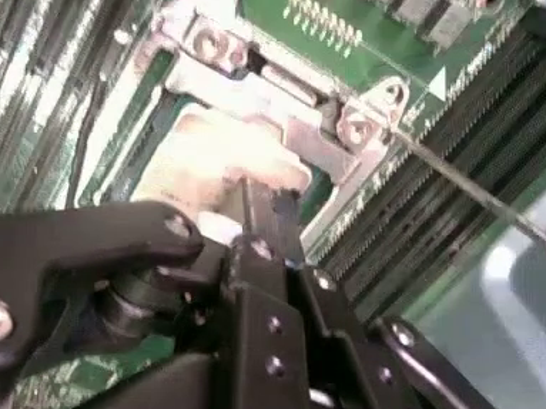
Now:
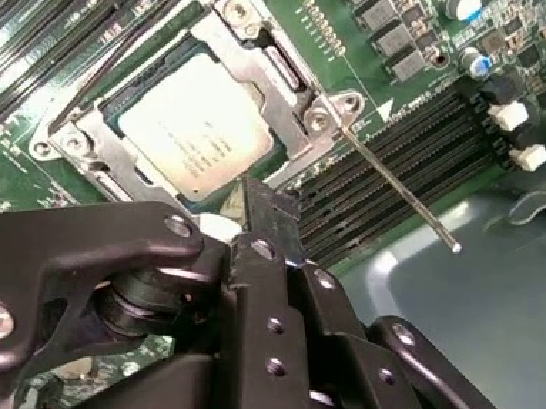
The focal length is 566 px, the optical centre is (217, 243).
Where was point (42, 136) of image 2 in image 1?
hidden
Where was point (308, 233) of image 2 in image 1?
[392, 254]
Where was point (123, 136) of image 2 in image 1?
hidden
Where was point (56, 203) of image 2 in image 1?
hidden
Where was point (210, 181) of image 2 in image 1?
hidden
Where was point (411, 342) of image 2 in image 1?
on the gripper
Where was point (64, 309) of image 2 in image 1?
on the gripper
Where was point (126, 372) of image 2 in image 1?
out of view
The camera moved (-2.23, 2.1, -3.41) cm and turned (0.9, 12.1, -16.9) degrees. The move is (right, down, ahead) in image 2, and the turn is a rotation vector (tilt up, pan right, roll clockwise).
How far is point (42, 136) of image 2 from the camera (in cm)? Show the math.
Same point in image 1: hidden, so can't triangulate
Depth: about 19.5 cm
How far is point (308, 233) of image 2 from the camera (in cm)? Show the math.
Same point in image 1: (392, 254)
Lens distortion: small
Corrected for the turn = (392, 254) rotated by (-0.9, -12.1, 16.9) degrees = (258, 294)
Disparity in y = 294 - 233 = 61 px
Pixels from centre = 294 - 243 = 51 px
Depth = (focal length * move down - pixels from centre * move ahead) / disparity = (566 * 2.1 - 51 * (-3.41)) / 61 = (1188.6 - (-173.91)) / 61 = 1362.51 / 61 = 22.3 cm
